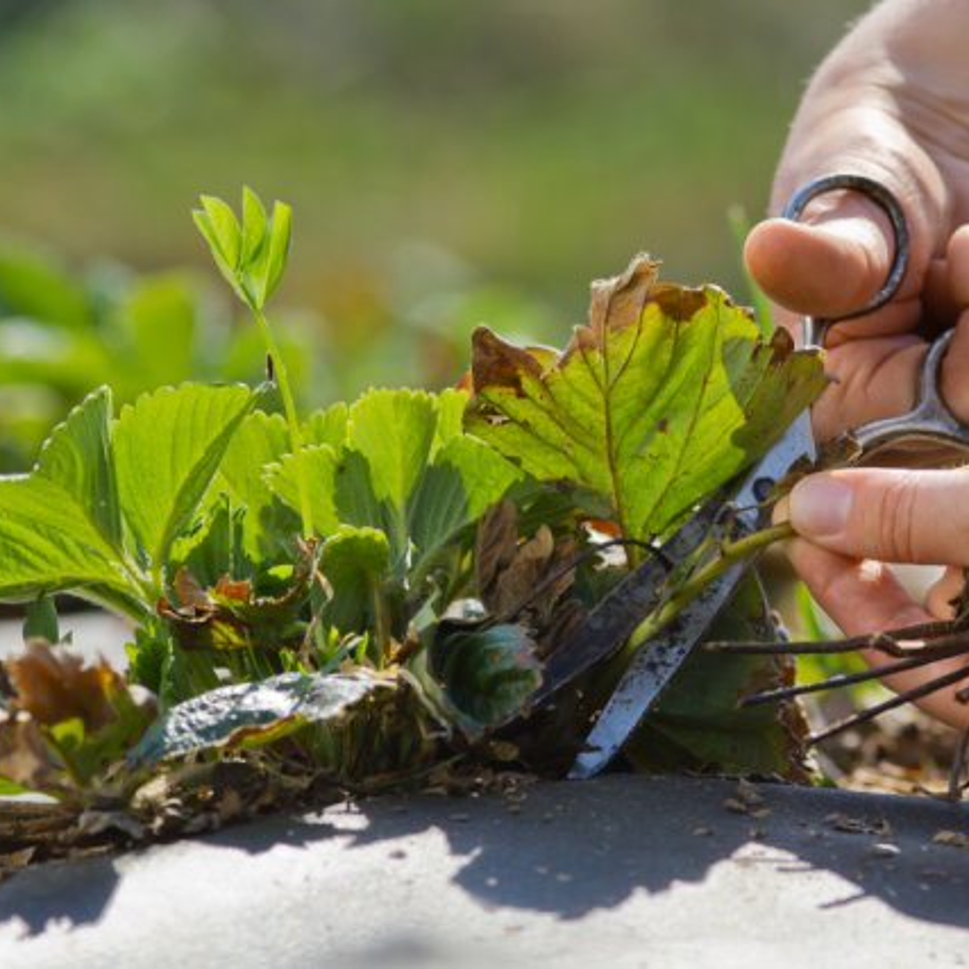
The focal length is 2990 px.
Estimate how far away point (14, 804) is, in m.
0.76
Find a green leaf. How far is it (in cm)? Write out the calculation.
Position in the image: (645, 398)
Edges: (468, 425), (822, 375)
Apparent size = √((822 − 468)² + (425 − 375)²) = 358 px
Actual size ≈ 9.4 cm
Distance from the camera = focal length × actual size ÷ apparent size = 2990 × 9.4 ÷ 358 = 78.5 cm
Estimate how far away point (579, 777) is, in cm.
79.4
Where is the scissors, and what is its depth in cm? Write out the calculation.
Position in the image: (754, 509)
Edges: (568, 777), (908, 228)
Apparent size = √((908 − 568)² + (777 − 228)²) = 646 px
Actual size ≈ 17.2 cm
Distance from the camera = focal length × actual size ÷ apparent size = 2990 × 17.2 ÷ 646 = 79.6 cm
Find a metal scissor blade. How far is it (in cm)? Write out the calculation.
Position in the image: (695, 616)
Edges: (577, 779), (809, 416)
Apparent size = √((809 − 577)² + (779 − 416)²) = 431 px
Actual size ≈ 11.4 cm
Distance from the camera = focal length × actual size ÷ apparent size = 2990 × 11.4 ÷ 431 = 79.1 cm
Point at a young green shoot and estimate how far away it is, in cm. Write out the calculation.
Position in the image: (253, 287)
Edges: (243, 191), (312, 536)
Apparent size = √((312 − 243)² + (536 − 191)²) = 352 px
Actual size ≈ 9.1 cm
Distance from the camera = focal length × actual size ÷ apparent size = 2990 × 9.1 ÷ 352 = 77.3 cm
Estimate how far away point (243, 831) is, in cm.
75.5
